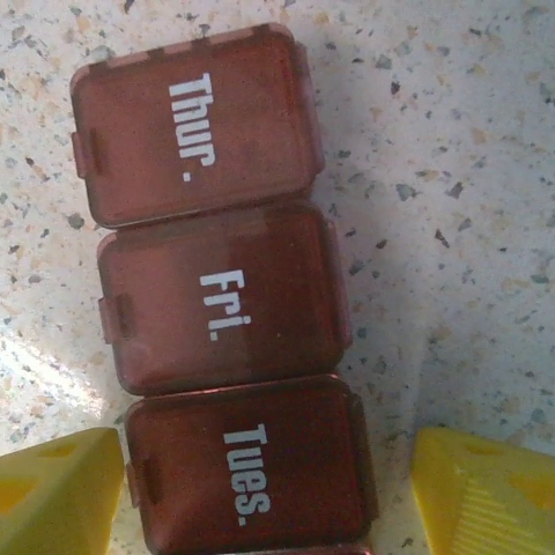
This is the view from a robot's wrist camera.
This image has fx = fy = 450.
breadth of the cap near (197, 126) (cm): 2.9
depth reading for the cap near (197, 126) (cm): 7.6
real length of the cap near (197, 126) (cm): 4.2
